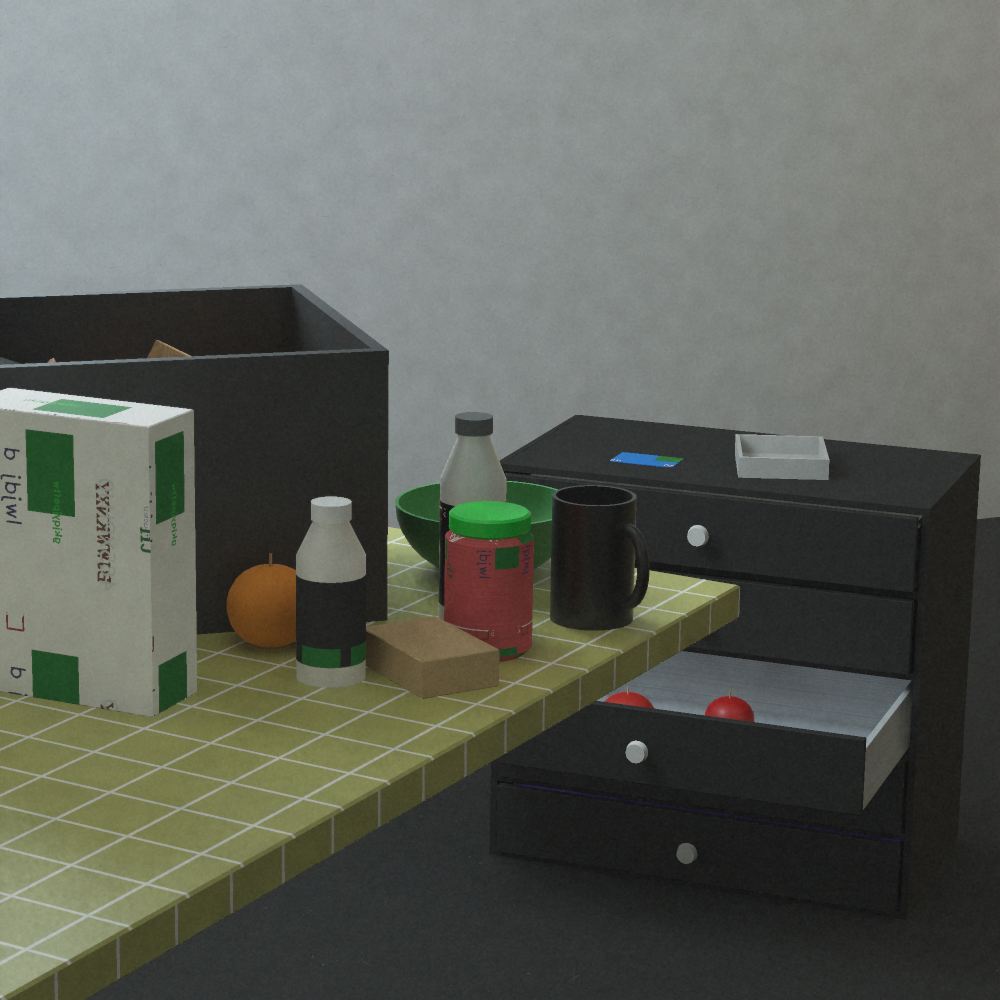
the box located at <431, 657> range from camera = 2.03 meters
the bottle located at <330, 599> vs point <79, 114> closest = the bottle located at <330, 599>
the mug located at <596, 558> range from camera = 2.19 meters
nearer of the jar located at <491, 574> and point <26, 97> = the jar located at <491, 574>
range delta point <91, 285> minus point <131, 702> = 2.70 meters
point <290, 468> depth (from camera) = 2.17 meters
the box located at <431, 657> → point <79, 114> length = 2.76 meters
